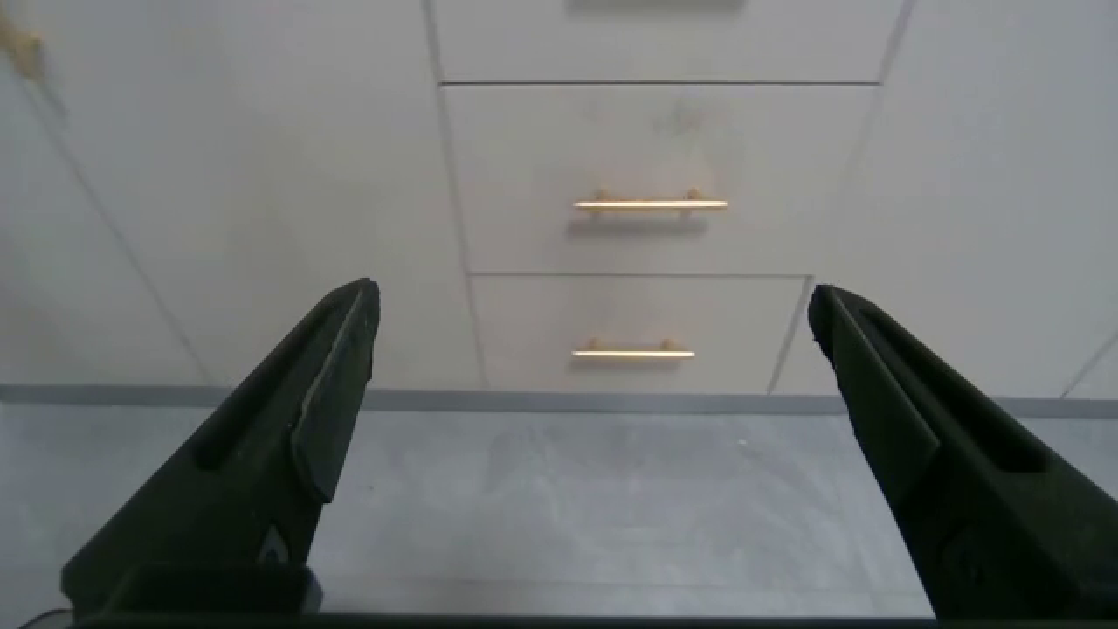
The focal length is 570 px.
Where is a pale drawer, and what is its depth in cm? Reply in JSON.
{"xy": [510, 41], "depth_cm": 51.6}
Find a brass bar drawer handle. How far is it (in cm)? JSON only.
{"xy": [669, 350], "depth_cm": 79.7}
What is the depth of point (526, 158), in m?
0.59
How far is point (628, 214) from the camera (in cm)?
64.2
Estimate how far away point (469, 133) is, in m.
0.58
